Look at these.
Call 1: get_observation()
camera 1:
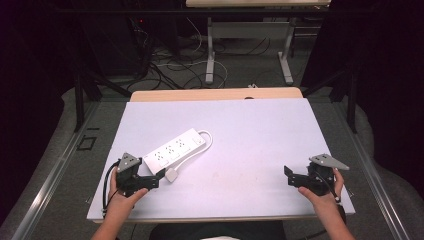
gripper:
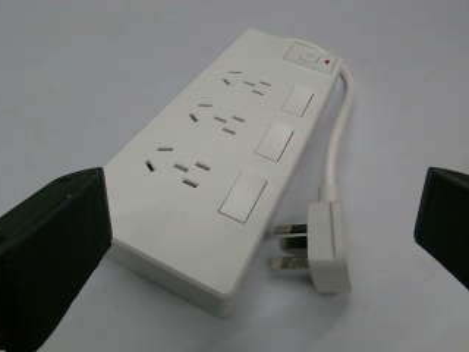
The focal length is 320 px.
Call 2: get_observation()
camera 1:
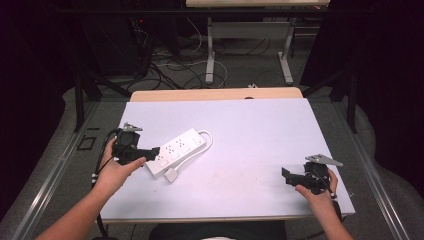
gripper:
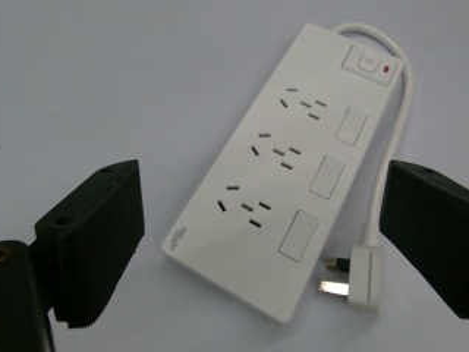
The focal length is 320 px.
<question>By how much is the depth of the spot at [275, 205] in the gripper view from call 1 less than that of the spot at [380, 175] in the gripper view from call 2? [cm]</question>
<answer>5.0 cm</answer>
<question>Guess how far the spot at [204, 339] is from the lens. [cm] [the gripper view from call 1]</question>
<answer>About 13.8 cm</answer>
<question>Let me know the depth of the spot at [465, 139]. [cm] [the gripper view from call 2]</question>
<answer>About 24.0 cm</answer>
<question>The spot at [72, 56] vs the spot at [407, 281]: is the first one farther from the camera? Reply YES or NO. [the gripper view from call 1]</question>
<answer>YES</answer>
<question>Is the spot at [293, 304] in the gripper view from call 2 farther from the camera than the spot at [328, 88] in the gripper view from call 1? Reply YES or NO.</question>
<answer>NO</answer>
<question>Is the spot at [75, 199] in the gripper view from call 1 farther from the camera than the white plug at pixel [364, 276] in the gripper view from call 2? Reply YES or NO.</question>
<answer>NO</answer>
